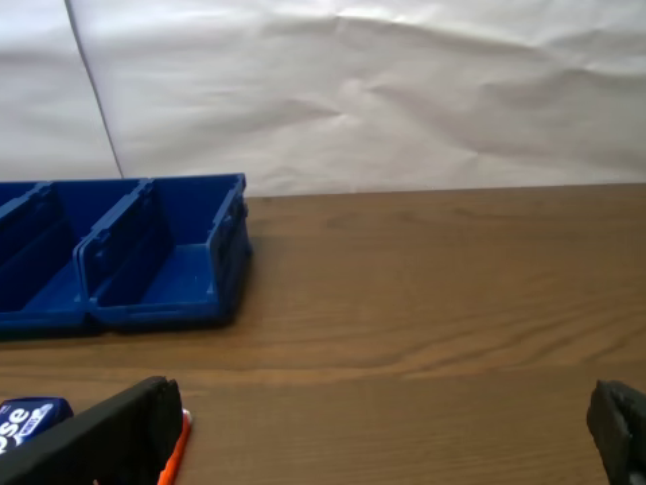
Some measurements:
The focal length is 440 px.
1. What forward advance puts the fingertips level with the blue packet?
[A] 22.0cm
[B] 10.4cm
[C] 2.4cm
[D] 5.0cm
B
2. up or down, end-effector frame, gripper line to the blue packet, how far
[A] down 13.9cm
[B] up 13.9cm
A
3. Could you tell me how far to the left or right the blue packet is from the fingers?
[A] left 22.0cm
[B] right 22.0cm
A
